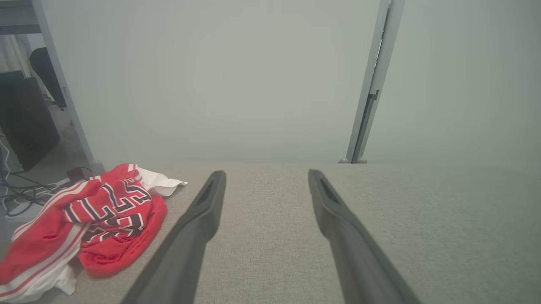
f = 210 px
### What is the depth value of the point at (x=178, y=149), in m?
0.762

### What is the depth value of the point at (x=249, y=36), in m?
0.606

### What is the depth value of the point at (x=57, y=139), in m?
1.523

